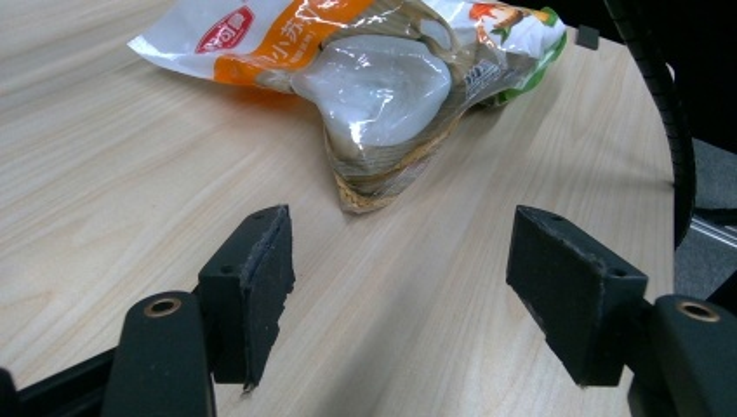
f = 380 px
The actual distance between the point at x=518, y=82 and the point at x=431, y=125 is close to 79 mm.
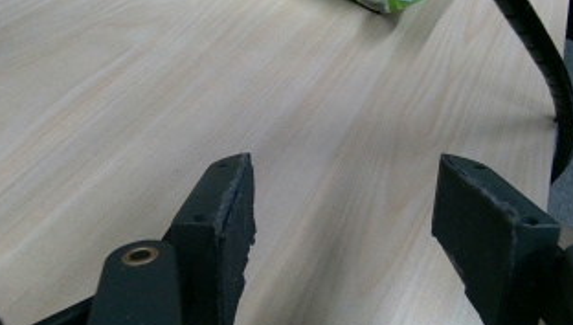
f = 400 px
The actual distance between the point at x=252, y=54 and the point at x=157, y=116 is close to 68 mm.
